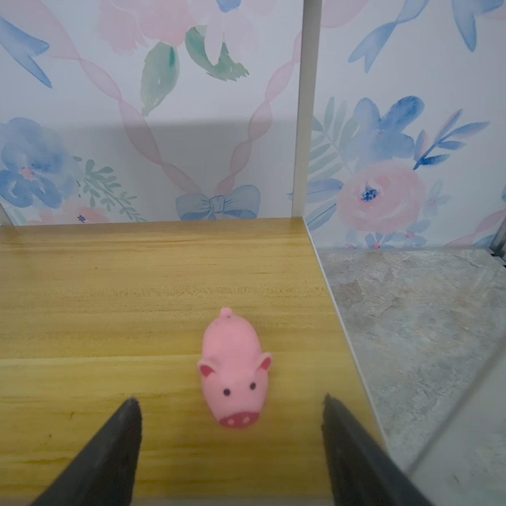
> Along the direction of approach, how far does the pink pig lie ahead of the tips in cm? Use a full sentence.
In the pointing direction, the distance still to close between the jaws and the pink pig is 2.7 cm.
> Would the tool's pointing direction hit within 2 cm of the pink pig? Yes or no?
Yes.
